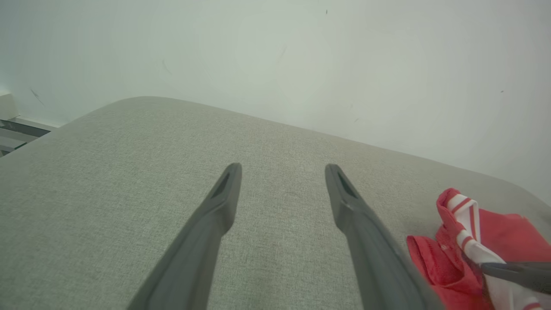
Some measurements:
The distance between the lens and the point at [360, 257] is 7cm.
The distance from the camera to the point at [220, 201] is 8cm.
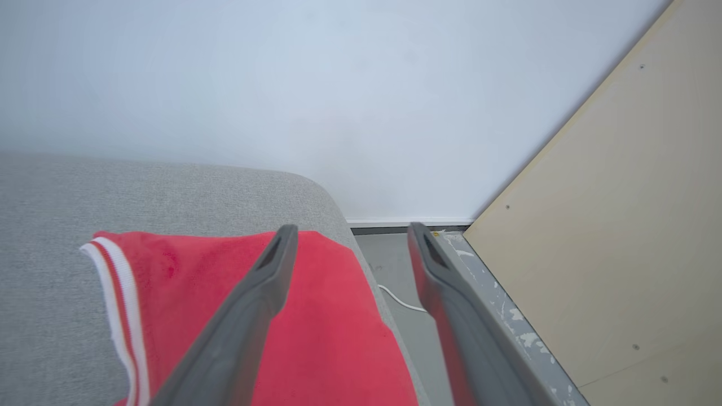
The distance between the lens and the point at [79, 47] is 34cm.
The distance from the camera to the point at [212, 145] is 51cm.
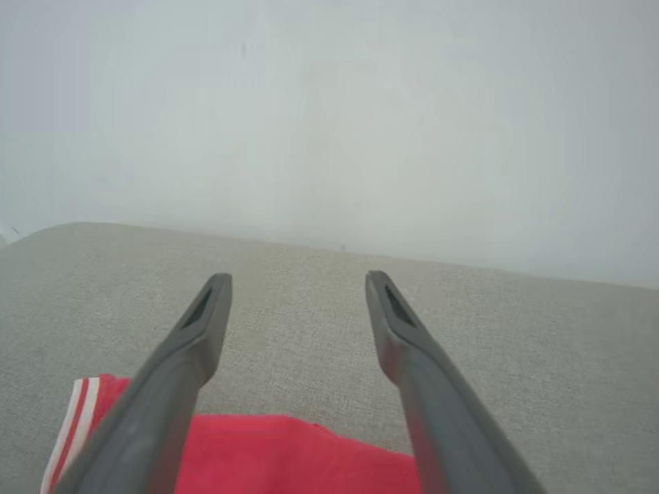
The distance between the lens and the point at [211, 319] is 9cm.
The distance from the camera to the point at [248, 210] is 66cm.
